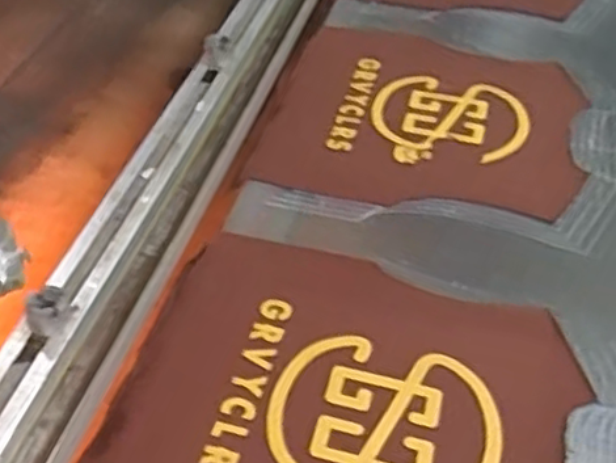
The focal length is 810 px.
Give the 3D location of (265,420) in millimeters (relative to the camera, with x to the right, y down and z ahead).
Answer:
(-34, 153, 646)

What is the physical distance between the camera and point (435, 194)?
891 millimetres

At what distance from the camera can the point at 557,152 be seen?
0.948 meters

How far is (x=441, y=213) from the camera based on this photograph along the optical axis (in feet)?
2.827

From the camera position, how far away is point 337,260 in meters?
0.799

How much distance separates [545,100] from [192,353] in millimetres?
552

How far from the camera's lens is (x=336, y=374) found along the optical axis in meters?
0.689

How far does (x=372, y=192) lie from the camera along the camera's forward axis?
89.2 centimetres

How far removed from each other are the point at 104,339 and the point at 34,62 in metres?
1.863

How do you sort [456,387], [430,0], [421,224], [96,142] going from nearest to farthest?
[456,387] < [421,224] < [430,0] < [96,142]

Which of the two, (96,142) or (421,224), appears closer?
(421,224)

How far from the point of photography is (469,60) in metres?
1.105

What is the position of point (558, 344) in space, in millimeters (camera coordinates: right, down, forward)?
(215, 99, 721)

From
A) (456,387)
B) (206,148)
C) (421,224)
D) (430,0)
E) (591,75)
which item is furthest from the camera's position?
(430,0)

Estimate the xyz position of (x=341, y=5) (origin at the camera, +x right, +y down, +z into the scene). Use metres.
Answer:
(0.046, -0.329, 1.234)

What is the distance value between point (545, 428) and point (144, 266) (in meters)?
0.389

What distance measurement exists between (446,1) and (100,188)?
1.053 metres

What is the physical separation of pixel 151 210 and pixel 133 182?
5.5 centimetres

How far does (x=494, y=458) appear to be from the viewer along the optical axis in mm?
627

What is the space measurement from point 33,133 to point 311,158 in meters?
1.425

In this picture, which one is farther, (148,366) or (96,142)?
(96,142)

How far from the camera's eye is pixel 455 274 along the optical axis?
2.591 feet
